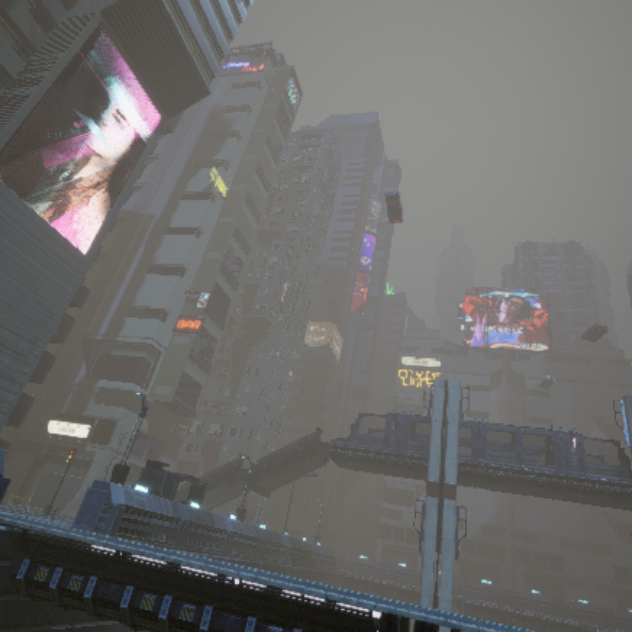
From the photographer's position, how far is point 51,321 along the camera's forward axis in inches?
1183

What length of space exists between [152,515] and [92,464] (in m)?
27.0

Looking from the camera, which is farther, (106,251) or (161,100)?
(106,251)

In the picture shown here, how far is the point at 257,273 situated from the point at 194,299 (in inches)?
775

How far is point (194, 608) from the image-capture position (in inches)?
558

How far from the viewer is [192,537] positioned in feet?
89.8

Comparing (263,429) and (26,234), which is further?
(263,429)

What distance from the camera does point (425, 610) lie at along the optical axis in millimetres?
14332

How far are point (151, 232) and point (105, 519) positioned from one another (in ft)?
151

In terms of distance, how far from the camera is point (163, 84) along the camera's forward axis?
36.7 meters

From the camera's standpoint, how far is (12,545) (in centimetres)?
1639

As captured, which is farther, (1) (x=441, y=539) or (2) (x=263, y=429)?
(2) (x=263, y=429)

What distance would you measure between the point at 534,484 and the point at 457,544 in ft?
24.1

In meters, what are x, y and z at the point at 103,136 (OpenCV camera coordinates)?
(-20.80, -17.74, 44.85)

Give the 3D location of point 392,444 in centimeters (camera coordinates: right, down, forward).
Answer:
(631, 1033, 3910)

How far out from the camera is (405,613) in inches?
477

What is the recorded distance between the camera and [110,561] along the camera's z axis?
49.9 ft

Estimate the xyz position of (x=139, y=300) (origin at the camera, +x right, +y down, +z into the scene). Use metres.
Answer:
(-20.73, -2.09, 55.67)

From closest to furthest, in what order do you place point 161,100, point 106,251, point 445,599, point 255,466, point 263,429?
point 445,599 < point 161,100 < point 255,466 < point 106,251 < point 263,429

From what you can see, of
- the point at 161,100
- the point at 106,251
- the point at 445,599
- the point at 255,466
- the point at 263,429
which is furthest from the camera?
the point at 263,429

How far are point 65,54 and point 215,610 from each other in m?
32.0

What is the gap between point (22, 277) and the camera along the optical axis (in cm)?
2791

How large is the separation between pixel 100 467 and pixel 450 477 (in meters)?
32.6
